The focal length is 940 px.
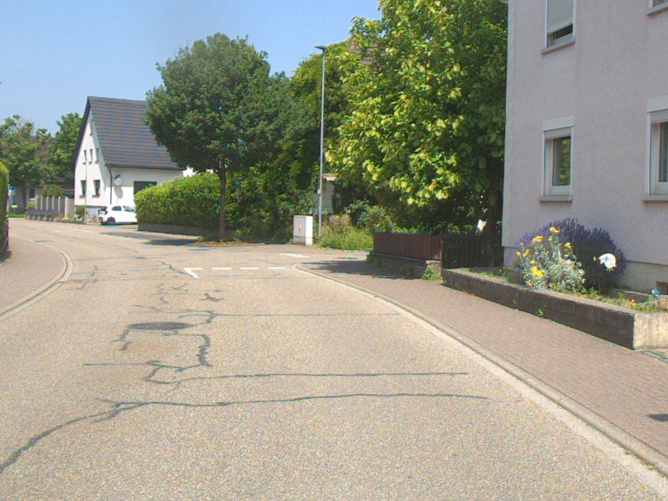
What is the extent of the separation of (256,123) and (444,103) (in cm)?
1752

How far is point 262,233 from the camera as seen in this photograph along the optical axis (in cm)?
4433

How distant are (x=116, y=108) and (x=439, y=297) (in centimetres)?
6476

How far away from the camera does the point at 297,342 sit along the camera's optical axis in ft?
36.9

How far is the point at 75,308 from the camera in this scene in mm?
15246

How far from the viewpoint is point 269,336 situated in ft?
38.9

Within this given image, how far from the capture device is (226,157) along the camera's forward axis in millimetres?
36440

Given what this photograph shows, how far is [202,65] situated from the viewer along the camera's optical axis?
36.4 m

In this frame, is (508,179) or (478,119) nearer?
(508,179)

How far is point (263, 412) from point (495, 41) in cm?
1417

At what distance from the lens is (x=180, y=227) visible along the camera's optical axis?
175ft

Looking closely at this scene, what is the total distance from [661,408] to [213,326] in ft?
22.4

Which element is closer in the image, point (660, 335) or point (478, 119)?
point (660, 335)

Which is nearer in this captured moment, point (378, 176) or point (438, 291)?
point (438, 291)

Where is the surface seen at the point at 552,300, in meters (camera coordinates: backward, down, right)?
(-13.04, 0.67, 3.06)

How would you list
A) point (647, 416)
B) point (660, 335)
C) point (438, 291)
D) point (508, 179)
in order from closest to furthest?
point (647, 416) → point (660, 335) → point (438, 291) → point (508, 179)

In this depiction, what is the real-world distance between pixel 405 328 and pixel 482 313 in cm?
184

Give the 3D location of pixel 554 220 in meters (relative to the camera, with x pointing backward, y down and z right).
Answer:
(-16.97, -0.51, 4.01)

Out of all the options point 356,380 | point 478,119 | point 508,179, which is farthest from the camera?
point 478,119

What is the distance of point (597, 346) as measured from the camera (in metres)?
10.8

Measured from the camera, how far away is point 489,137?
64.3 ft

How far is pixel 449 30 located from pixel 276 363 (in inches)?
517

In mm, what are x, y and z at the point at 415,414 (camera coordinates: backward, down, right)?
(-7417, 1230, 640)
